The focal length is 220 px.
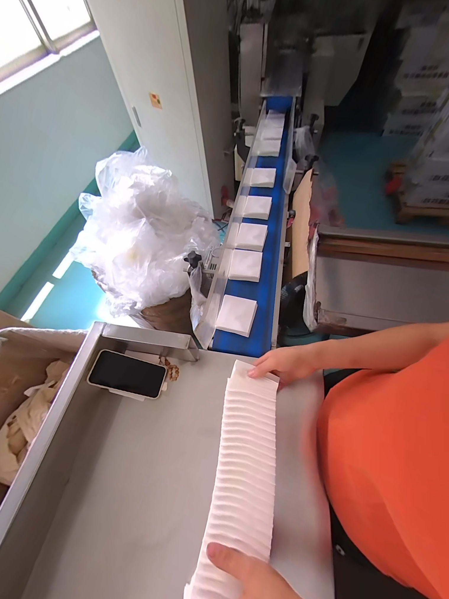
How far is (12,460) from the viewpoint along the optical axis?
26.67 inches

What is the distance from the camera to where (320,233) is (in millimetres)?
613

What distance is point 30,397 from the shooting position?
79.0 centimetres

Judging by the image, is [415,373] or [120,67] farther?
[120,67]

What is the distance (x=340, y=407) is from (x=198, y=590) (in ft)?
1.039

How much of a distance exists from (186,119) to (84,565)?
1904 mm

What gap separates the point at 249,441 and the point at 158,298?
608 millimetres

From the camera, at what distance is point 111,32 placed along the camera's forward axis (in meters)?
1.169

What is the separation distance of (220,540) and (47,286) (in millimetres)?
2083

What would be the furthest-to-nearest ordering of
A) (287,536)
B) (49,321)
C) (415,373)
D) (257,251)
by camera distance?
(49,321), (257,251), (287,536), (415,373)

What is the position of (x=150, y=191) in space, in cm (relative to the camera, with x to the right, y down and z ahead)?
(-29.1, -42.1, 85.9)

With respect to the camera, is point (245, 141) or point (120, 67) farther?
point (120, 67)

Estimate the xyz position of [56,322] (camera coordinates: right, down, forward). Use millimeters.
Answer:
(-1391, 187, 1810)

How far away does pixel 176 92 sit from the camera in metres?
1.279

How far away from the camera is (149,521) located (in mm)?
408

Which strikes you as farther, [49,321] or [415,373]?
[49,321]

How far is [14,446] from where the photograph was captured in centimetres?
70.2

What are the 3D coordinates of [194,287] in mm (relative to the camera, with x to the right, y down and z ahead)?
(-87, -34, 644)

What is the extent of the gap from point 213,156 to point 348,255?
1437mm

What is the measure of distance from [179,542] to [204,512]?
57 millimetres

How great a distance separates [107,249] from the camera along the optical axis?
38.60 inches

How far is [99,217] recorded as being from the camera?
38.10 inches

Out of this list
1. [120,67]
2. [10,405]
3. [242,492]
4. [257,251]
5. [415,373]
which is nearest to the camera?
[415,373]
